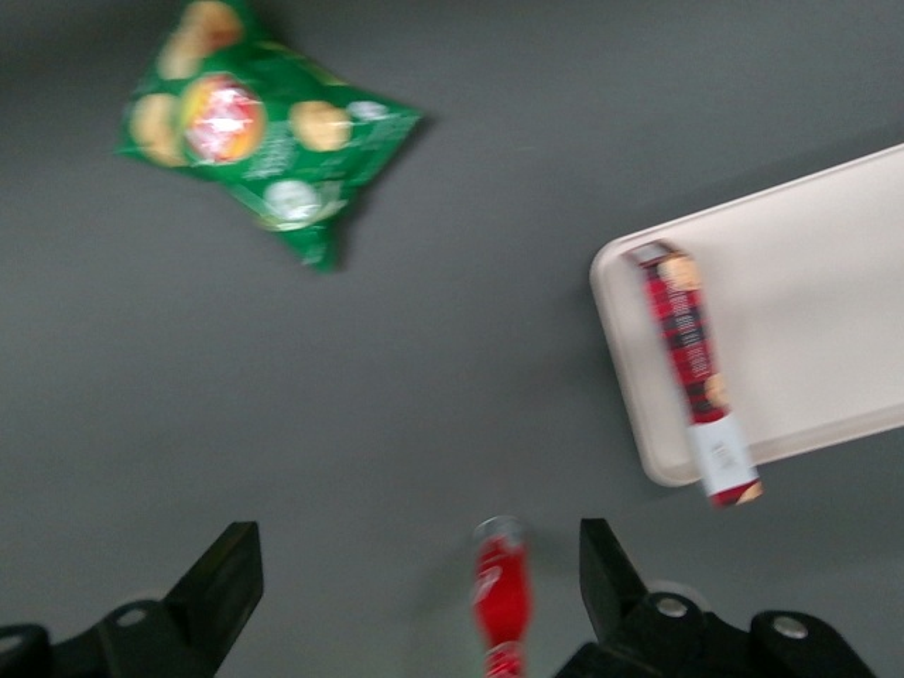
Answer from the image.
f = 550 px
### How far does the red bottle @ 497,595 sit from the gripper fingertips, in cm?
About 34.0 centimetres

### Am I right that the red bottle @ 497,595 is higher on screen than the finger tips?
No

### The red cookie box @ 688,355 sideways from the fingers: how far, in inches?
7.6 inches right

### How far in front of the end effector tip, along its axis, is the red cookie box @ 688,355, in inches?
About 10.3 inches

